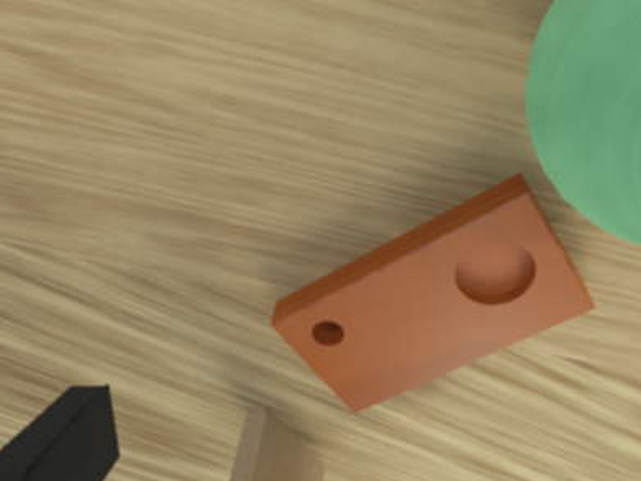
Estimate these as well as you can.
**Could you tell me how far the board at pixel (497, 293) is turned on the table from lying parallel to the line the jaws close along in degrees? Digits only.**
32

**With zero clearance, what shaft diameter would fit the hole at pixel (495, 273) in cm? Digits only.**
1.9

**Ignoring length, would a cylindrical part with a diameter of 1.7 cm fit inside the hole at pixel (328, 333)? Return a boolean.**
false

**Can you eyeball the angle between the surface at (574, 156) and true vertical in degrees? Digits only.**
28

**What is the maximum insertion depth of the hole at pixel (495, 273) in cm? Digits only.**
0.4

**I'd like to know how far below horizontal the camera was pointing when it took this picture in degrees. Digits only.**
57

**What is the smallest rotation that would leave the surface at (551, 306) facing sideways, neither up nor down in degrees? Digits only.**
90

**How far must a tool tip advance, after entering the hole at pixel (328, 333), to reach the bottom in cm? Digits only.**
0.6

